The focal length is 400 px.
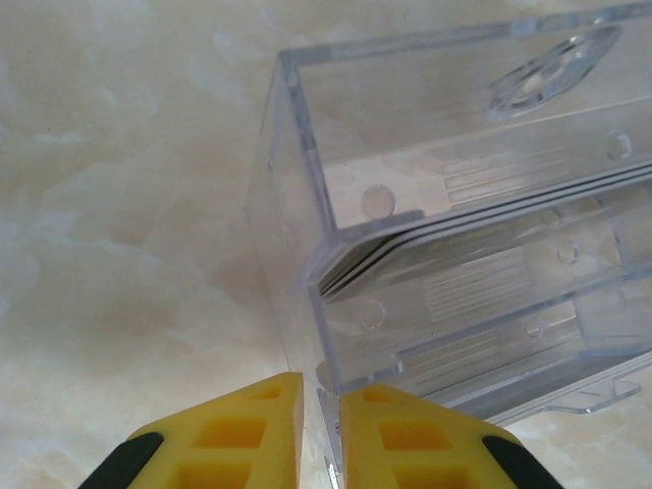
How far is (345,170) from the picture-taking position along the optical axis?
145mm

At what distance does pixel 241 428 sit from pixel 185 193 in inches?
3.48

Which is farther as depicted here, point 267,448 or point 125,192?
point 125,192

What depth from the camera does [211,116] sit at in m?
0.14

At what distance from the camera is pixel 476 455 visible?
0.192 feet

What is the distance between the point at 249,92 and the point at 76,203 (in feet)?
0.23

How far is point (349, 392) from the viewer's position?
8.0 centimetres

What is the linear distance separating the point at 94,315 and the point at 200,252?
3.9 cm

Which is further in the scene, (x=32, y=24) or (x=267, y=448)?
(x=32, y=24)

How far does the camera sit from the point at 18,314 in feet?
0.40

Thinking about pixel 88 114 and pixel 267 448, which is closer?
pixel 267 448

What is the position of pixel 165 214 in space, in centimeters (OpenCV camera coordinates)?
(-5.2, -1.1, 13.4)

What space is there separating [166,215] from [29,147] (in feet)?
0.15

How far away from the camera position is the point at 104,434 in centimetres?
12.5

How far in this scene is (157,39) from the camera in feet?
0.45

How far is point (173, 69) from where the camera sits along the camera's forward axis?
13.8 centimetres

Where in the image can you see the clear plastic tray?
(307, 122)

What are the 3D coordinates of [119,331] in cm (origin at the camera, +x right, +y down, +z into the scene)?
(-6.4, 2.7, 12.9)
